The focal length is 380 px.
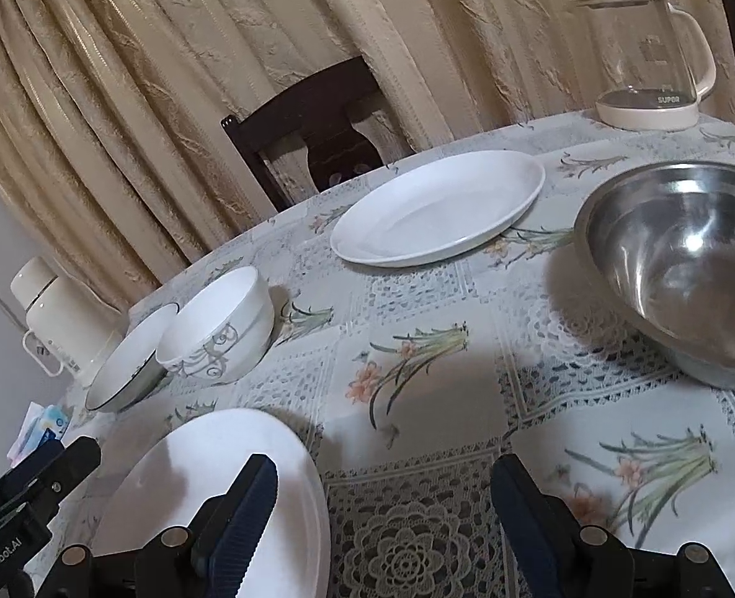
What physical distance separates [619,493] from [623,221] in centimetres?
13.9

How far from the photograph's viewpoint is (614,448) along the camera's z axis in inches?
4.83

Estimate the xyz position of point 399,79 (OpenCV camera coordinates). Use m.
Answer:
(0.051, -0.399, 0.606)

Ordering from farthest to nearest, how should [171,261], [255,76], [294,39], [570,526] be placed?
1. [171,261]
2. [255,76]
3. [294,39]
4. [570,526]

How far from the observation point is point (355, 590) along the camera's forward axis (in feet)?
0.41

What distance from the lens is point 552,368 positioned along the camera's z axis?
169 millimetres

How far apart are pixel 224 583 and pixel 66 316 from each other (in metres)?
0.65

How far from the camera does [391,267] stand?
31.8 centimetres

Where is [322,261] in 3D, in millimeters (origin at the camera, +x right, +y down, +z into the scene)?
(-47, -40, 399)

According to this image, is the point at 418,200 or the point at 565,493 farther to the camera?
the point at 418,200

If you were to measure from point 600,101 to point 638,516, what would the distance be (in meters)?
0.50

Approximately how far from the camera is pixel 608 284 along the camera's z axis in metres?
0.13

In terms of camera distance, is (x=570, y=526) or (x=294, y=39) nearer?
(x=570, y=526)

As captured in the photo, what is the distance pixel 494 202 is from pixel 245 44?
70.3cm

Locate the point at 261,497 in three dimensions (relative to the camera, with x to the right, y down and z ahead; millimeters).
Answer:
(-31, 55, 95)

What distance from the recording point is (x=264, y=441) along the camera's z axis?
187 millimetres

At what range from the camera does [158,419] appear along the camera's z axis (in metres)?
0.31

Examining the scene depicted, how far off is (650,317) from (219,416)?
25.3cm

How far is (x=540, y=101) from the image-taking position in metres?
0.68

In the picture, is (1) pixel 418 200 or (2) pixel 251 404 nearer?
(2) pixel 251 404

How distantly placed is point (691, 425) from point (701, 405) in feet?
0.04

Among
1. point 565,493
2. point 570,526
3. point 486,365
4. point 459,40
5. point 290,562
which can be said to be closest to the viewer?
point 570,526

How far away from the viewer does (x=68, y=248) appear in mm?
942
